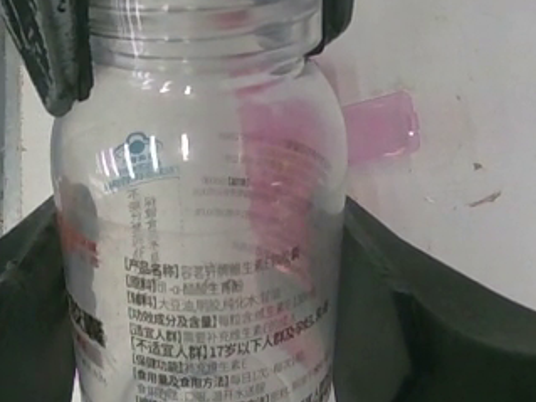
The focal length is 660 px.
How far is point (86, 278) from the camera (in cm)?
10.4
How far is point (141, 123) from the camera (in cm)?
9.3
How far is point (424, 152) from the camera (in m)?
0.319
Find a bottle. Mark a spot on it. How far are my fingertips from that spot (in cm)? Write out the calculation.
Where the fingertips would meet: pixel (206, 201), depth: about 14.9 cm
Bottle: pixel (200, 165), depth: about 9.2 cm
Forward = object depth - fingertip depth = 9.2 - 14.9 = -5.7 cm
Right of the fingertips: about 0.0 cm
Down from the fingertips: about -1.2 cm
Distance = sqrt(forward^2 + right^2 + down^2) = sqrt((-5.7)^2 + 0.0^2 + (-1.2)^2) = 5.8 cm
